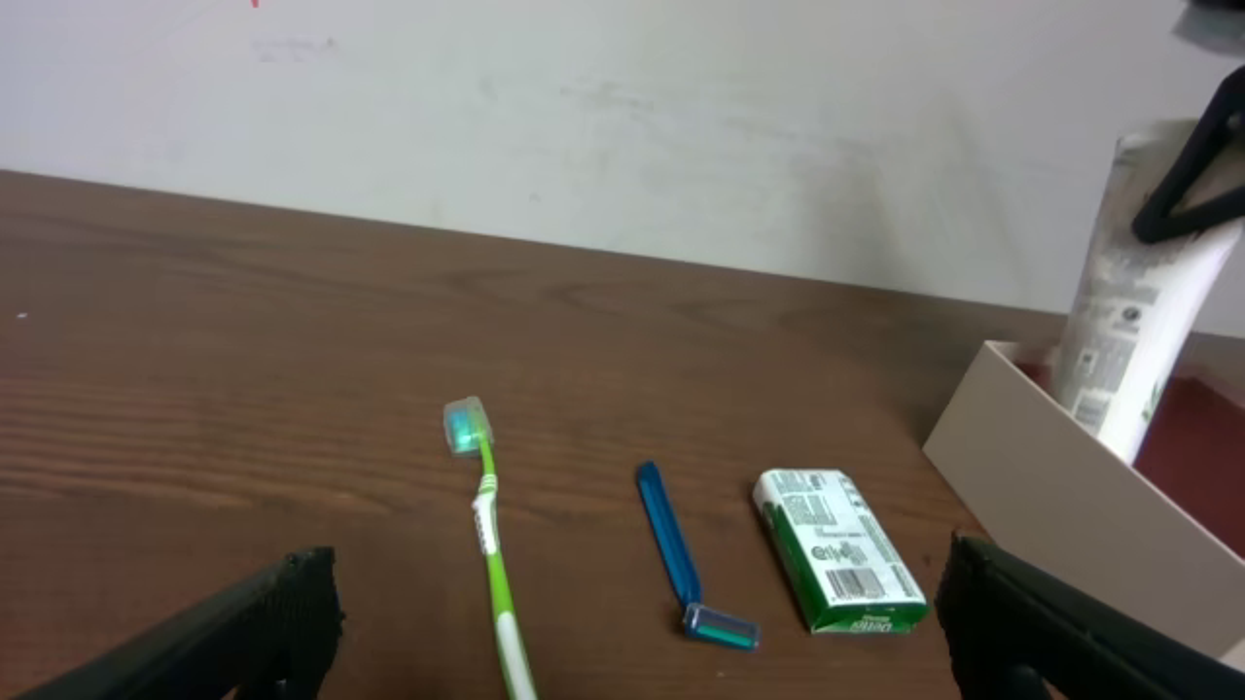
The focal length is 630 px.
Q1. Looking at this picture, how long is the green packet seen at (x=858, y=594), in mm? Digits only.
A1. 84

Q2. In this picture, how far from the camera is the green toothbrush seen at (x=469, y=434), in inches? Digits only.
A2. 13.6

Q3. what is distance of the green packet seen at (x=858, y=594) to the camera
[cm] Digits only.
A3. 28.5

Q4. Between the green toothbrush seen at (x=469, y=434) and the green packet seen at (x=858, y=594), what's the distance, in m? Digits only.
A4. 0.210

